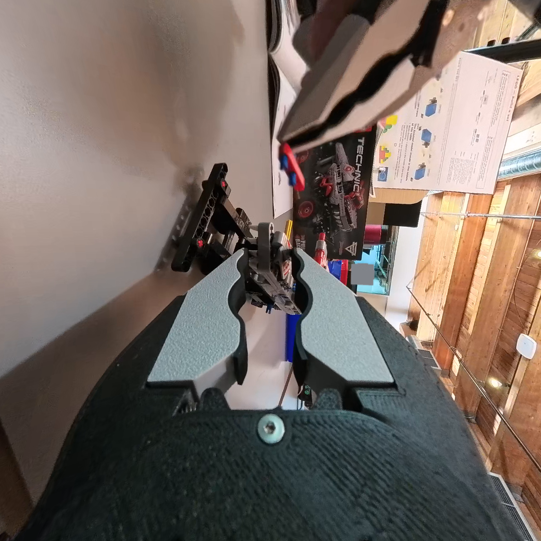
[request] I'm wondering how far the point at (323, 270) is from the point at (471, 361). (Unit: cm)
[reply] about 565.2 cm
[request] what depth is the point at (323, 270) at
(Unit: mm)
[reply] about 110 mm
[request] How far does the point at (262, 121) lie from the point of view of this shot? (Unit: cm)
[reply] about 26.9 cm
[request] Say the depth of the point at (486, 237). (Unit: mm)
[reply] about 4462 mm
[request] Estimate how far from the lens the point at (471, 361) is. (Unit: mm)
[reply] about 4124 mm
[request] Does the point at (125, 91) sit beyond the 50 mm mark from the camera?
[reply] yes
